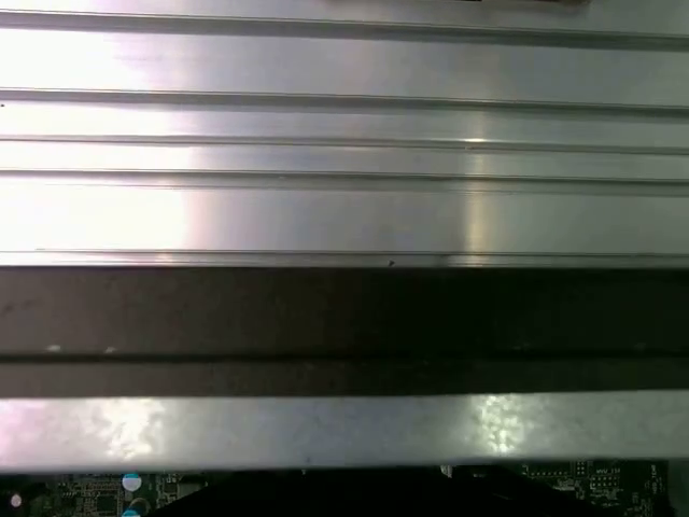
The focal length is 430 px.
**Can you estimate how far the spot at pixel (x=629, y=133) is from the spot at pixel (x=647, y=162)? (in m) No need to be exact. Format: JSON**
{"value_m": 0.02}

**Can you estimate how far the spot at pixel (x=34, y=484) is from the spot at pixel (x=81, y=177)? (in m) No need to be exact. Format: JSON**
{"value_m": 0.14}

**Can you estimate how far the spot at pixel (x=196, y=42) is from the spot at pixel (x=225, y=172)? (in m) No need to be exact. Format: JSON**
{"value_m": 0.07}

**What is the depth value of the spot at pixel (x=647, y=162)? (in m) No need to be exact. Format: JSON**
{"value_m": 0.22}

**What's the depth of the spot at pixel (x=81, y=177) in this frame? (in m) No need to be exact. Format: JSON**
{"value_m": 0.21}

